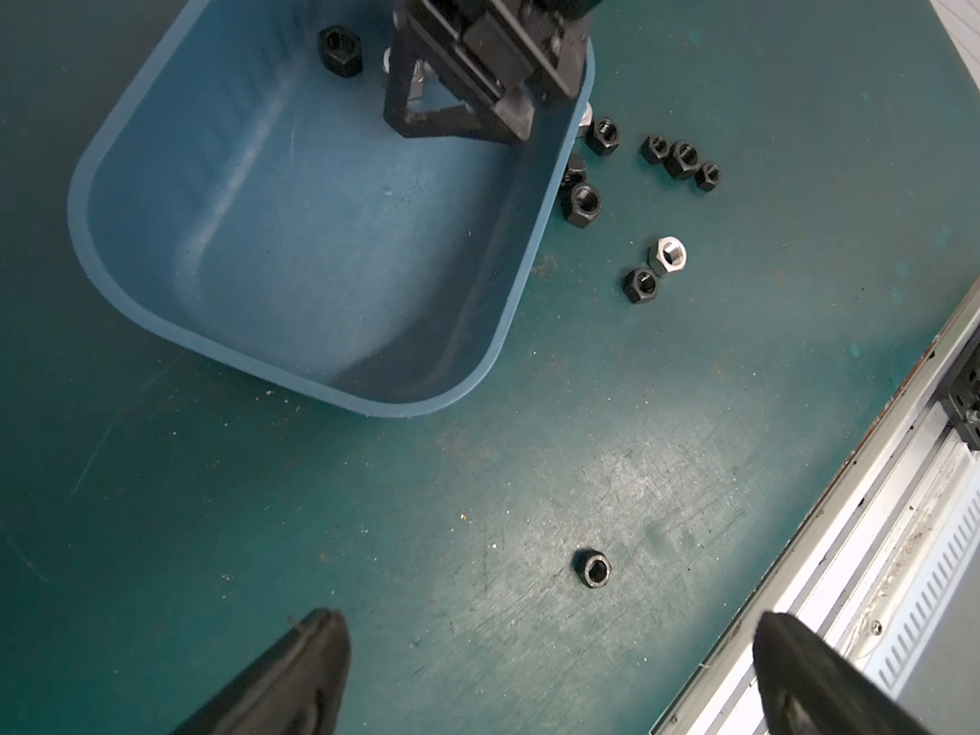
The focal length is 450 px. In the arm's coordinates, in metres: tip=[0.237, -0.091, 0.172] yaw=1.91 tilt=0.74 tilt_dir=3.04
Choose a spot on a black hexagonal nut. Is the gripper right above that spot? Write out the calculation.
Black hexagonal nut: pixel (340, 42)
Where the gripper would land: (445, 539)
Offset right in the image: about -0.070 m
Offset up in the image: about 0.258 m
Image right, in the arm's axes = (cos(yaw), sin(yaw)) = (cos(1.91), sin(1.91)) = (-0.333, 0.943)
Image up, in the arm's axes = (-sin(yaw), cos(yaw)) = (-0.943, -0.333)
Move = offset right * image right + offset up * image up = -0.070 * (-0.333, 0.943) + 0.258 * (-0.943, -0.333) = (-0.220, -0.152) m
Goal = tip + move = (0.237, -0.091) + (-0.220, -0.152) = (0.017, -0.243) m
Distance to move = sqrt((-0.220)^2 + (-0.152)^2) = 0.267 m
Lined up (within 0.02 m)? 0.267 >= 0.02, so no
